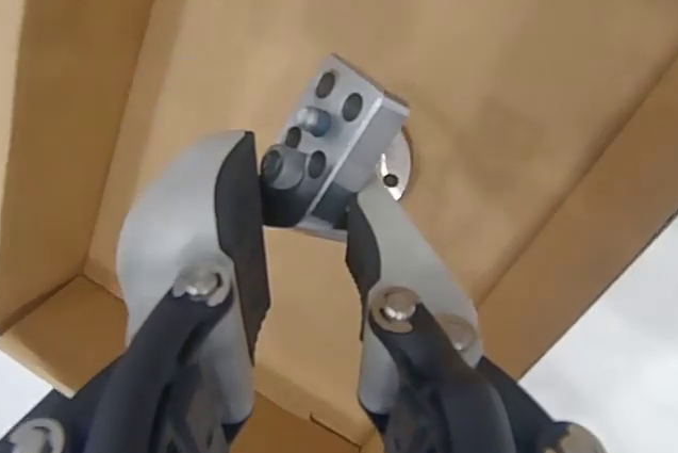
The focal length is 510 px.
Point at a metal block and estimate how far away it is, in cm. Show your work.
Position in the image: (341, 129)
Edge pixels: (285, 229), (370, 80)
Size in pixels = sqrt((370 - 285)**2 + (229 - 80)**2) = 172 px
Actual size ~ 4.1 cm
Depth = focal length * actual size / size in pixels = 510 * 4.1 / 172 = 12.2 cm
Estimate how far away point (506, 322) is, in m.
0.194
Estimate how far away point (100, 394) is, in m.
0.082
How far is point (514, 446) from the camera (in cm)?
7.0
